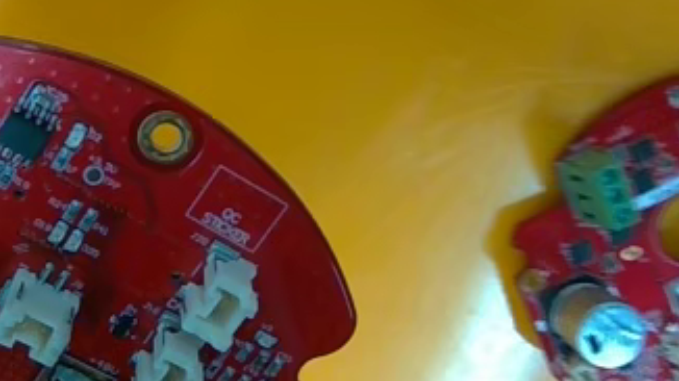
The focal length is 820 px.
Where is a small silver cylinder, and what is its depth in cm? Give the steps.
Pixel: (590, 321)
Edges: (577, 353), (615, 298)
Apparent span = sqrt((615 - 577)^2 + (353 - 298)^2) = 67 px
Real span ≈ 1.5 cm
Distance from the camera = focal length * real span / apparent span = 820 * 1.5 / 67 = 18.4 cm
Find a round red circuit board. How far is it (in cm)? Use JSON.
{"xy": [619, 188], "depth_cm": 18.3}
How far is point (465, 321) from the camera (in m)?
0.209
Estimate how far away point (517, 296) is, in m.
0.208
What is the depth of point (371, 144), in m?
0.190
